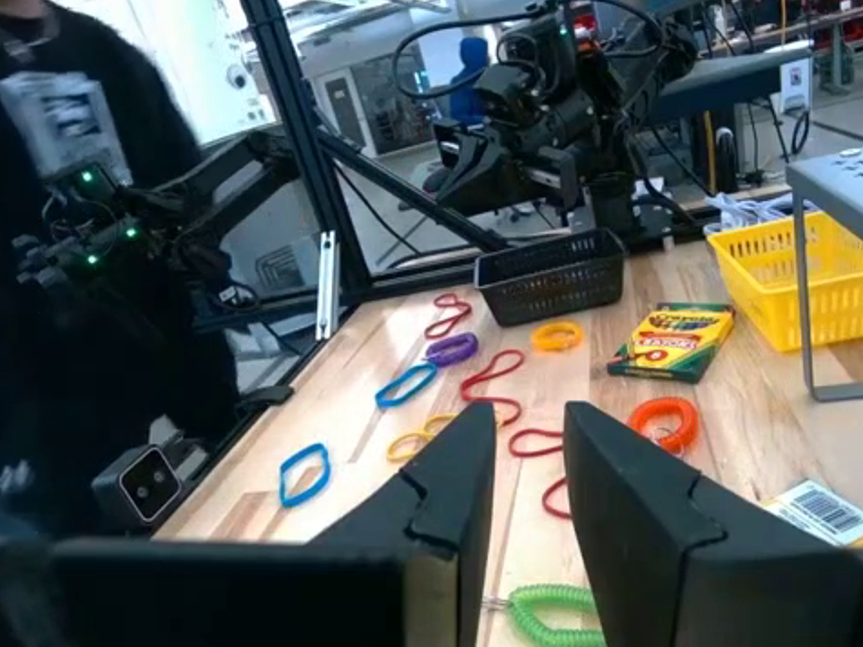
Along the camera's viewing axis, the green coil at (555, 595) is 0.29 meters out.
To reach the green coil at (555, 595), the hand has to go right.
To line the gripper up with the green coil at (555, 595) in its own frame, it must move 0.17 meters down.
